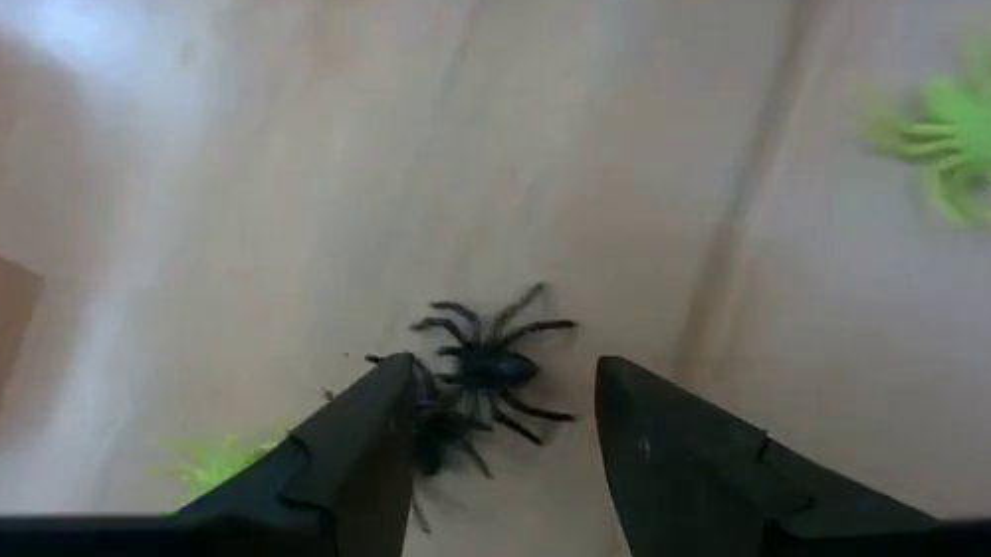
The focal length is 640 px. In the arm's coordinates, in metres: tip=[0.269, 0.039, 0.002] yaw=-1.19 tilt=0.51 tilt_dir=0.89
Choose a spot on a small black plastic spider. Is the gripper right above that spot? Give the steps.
Small black plastic spider: pixel (492, 363)
Where the gripper would land: (520, 378)
Error right in the image: about -0.005 m
Error up in the image: about 0.003 m
Image right, in the arm's axes = (cos(yaw), sin(yaw)) = (cos(-1.19), sin(-1.19)) = (0.372, -0.928)
Image up, in the arm's axes = (-sin(yaw), cos(yaw)) = (0.928, 0.372)
Move = error right * image right + error up * image up = -0.005 * (0.372, -0.928) + 0.003 * (0.928, 0.372) = (0.001, 0.006) m
Target = tip + move = (0.269, 0.039) + (0.001, 0.006) = (0.270, 0.045) m
Length of the move = sqrt(0.001^2 + 0.006^2) = 0.006 m
Lined up (within 0.02 m)? 0.006 < 0.02, so yes
